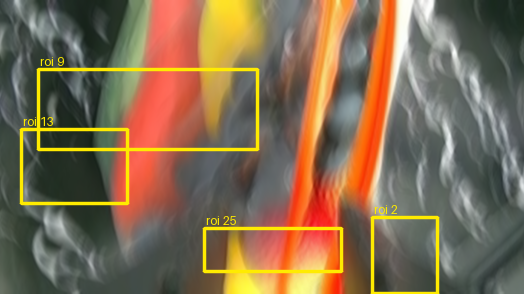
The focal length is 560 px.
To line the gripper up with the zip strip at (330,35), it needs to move 0.5 in to the right.
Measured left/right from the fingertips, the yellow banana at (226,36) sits 0.9 in to the left.
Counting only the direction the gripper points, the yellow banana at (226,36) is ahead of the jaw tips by 3.3 in.
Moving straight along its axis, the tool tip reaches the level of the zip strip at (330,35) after 1.9 in.
